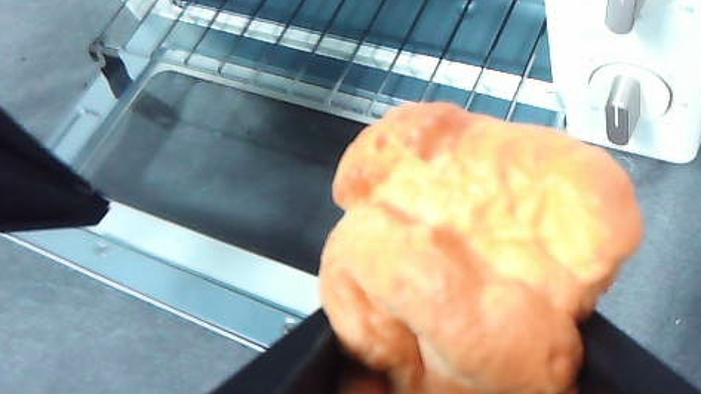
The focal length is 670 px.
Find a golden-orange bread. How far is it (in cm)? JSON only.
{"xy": [476, 234], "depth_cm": 10.2}
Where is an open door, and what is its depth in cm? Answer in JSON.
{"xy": [188, 251], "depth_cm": 35.4}
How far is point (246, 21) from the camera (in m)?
0.427
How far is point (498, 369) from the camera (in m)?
0.092
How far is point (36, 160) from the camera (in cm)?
19.2
